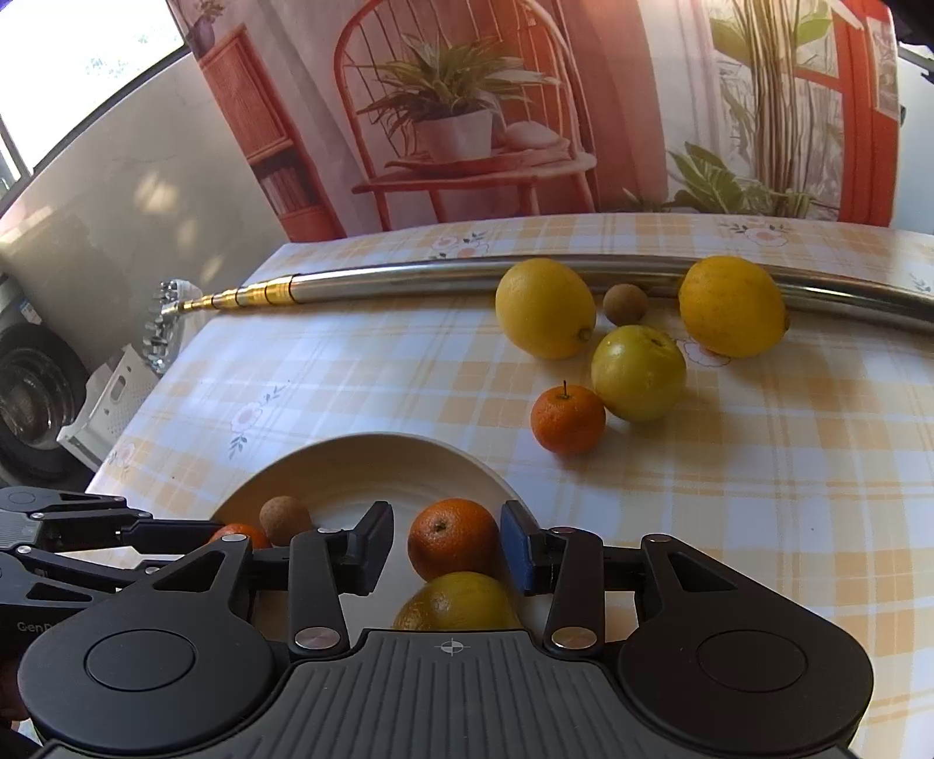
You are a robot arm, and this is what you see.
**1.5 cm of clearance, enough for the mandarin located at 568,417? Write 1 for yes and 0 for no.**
0

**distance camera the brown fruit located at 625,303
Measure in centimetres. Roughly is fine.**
25

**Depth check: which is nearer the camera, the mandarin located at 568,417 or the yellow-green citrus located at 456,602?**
yellow-green citrus

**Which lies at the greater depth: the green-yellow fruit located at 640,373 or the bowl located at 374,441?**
bowl

